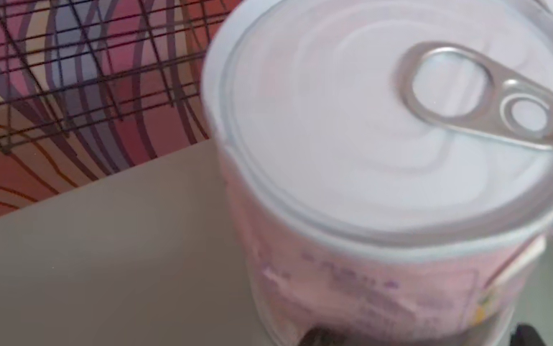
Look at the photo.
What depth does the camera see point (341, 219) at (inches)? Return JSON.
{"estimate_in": 2.9}
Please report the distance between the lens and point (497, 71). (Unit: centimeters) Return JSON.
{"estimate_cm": 8.5}
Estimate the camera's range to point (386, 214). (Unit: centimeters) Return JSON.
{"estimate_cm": 7.3}
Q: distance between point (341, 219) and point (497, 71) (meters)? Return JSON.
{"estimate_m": 0.041}
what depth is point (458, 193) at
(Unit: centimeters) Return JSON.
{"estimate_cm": 7.3}
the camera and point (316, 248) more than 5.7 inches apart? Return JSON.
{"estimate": false}
